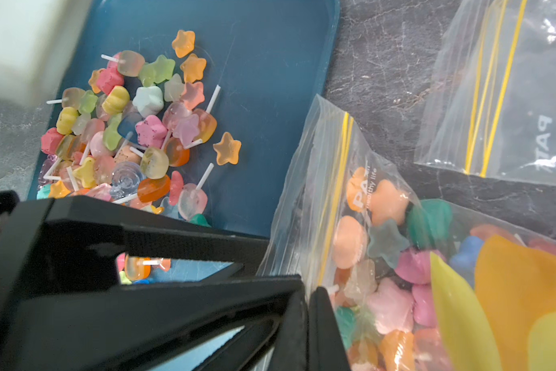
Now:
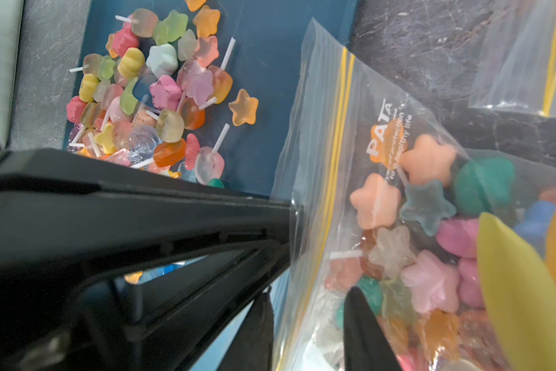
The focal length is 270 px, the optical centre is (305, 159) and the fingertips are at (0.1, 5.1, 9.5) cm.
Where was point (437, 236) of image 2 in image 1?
[395, 268]
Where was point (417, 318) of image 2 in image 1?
[381, 339]
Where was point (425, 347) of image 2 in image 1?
[387, 363]
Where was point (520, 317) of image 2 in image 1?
[455, 332]
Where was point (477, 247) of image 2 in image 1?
[425, 275]
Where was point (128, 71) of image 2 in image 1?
[112, 108]
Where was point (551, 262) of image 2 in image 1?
[479, 291]
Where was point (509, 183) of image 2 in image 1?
[448, 223]
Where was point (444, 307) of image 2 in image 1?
[401, 327]
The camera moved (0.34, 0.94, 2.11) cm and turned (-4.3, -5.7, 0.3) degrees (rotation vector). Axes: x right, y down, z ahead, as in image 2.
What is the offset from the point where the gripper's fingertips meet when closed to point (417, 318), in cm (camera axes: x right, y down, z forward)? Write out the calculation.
Match in image 1: (381, 339)
Lens distortion: small
Corrected for the turn = (381, 339) rotated by (4.3, 5.7, -0.3) degrees = (408, 316)
Disparity in x = 408 - 417 = -9 px, too small to triangulate
Depth: about 11.2 cm
Right of the camera: about 4.7 cm
Down from the camera: about 6.2 cm
From the fingertips = (right, down, depth) - fingertips = (4.7, 6.2, 11.2) - (0.1, 5.1, 9.5) = (4.6, 1.1, 1.7) cm
Is that point where the fingertips would close? maybe
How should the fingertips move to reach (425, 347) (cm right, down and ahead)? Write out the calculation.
Match in image 1: (387, 363)
Lens distortion: small
Corrected for the turn = (387, 363) rotated by (4.3, 5.7, -0.3) degrees = (413, 339)
Disparity in x = 413 - 425 = -12 px
Pixels from centre = 413 - 305 = 108 px
Depth = (focal length * move right - pixels from centre * move ahead) / disparity = (270 * 0.34 - 108 * 2.11) / (-12) = (91.8 - 227.88) / (-12) = -136.08 / (-12) = 11.3 cm
Right of the camera: about 5.0 cm
Down from the camera: about 7.3 cm
From the fingertips = (right, down, depth) - fingertips = (5.0, 7.3, 11.3) - (0.1, 5.1, 9.5) = (4.9, 2.2, 1.8) cm
Is that point where the fingertips would close? no
